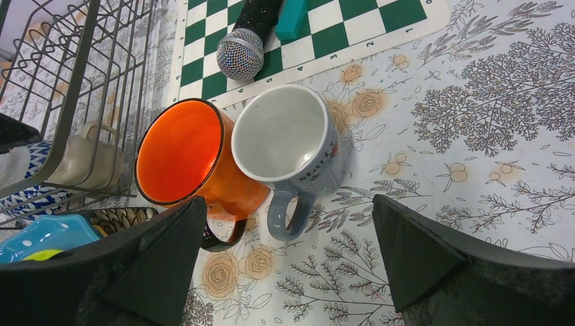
With x increasing to the right across the image, is the x-coordinate of the grey cup greater than that of the orange mug?
Yes
To separate the orange mug from the grey cup by inserting the gripper between them, on which side of the orange mug does it enter in the image, left or right?
Right
